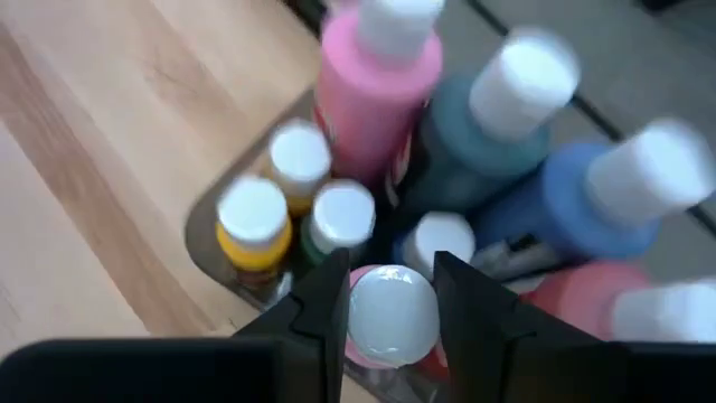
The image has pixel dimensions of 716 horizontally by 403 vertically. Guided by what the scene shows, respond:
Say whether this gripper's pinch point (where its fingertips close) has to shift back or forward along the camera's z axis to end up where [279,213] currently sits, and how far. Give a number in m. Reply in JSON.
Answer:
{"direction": "forward", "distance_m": 0.036}

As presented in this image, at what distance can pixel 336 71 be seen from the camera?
137 mm

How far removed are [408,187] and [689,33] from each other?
8.681ft

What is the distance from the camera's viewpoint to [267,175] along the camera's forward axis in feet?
0.553

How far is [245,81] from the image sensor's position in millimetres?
285

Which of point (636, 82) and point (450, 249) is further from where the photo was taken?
point (636, 82)

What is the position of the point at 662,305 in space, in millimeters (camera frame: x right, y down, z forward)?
(84, 28, 100)

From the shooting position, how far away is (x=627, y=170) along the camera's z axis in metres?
0.116

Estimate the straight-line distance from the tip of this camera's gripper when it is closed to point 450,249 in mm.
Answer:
55

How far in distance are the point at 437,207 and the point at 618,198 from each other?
0.227ft

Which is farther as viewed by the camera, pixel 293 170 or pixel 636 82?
pixel 636 82

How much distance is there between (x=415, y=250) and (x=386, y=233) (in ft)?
0.160

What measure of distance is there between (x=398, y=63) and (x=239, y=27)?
0.224 m

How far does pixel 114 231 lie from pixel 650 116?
2084 millimetres

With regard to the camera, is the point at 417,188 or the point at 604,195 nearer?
the point at 604,195

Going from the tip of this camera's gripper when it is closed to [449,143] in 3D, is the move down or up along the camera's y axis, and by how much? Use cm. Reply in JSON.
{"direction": "up", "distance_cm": 4.0}

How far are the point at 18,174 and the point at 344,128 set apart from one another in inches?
8.59

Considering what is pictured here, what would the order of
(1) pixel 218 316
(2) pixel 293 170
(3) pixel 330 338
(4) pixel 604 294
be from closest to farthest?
(3) pixel 330 338, (4) pixel 604 294, (2) pixel 293 170, (1) pixel 218 316

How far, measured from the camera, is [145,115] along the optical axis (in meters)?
0.258

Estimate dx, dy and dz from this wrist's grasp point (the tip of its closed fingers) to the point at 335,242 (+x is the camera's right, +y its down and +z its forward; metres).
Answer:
(-0.021, -0.002, 0.040)

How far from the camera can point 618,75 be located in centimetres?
170.2

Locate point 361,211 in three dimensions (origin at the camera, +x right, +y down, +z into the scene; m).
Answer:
(0.001, 0.003, 0.154)

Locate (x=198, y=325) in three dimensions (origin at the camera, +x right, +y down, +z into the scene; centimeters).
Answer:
(-9.7, 7.3, 21.8)

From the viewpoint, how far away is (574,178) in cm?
13.4

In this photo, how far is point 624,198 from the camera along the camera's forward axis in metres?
0.120

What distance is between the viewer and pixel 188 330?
0.216 metres

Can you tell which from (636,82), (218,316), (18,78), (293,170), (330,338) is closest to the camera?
(330,338)
